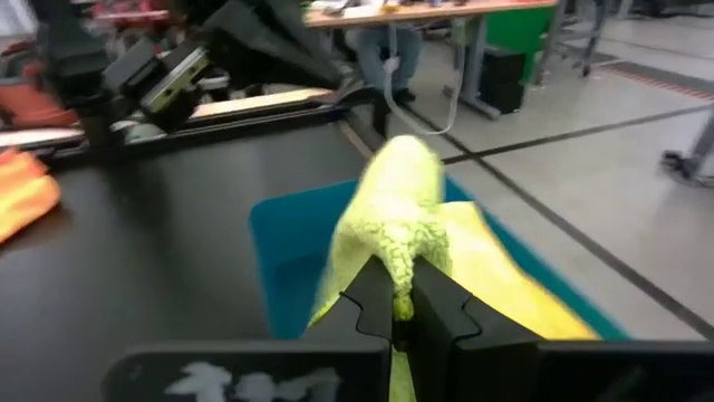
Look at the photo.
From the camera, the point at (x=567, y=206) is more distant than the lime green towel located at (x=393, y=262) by 1.71 m.
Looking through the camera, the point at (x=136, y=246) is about 0.37 m away.
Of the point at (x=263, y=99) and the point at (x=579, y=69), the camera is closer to the point at (x=263, y=99).
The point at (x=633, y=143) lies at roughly 2.32 m from the camera.
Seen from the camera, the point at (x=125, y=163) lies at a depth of 0.51 m.
